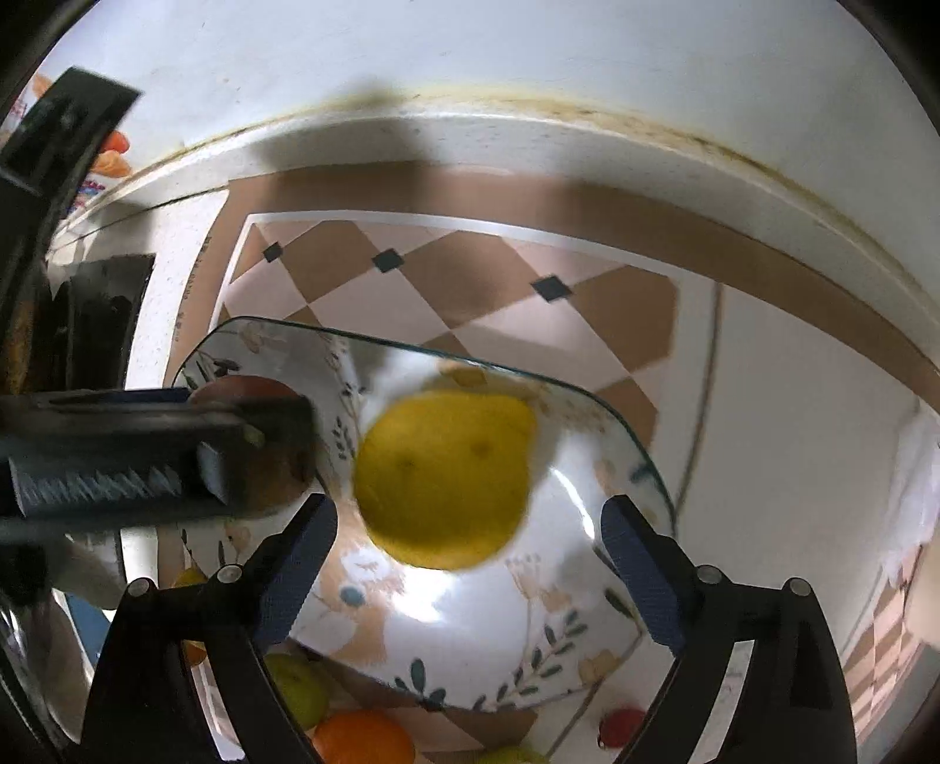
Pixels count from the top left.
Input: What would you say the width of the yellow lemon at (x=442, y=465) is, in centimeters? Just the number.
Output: 5.1
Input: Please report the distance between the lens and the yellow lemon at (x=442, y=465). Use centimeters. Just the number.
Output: 9.6
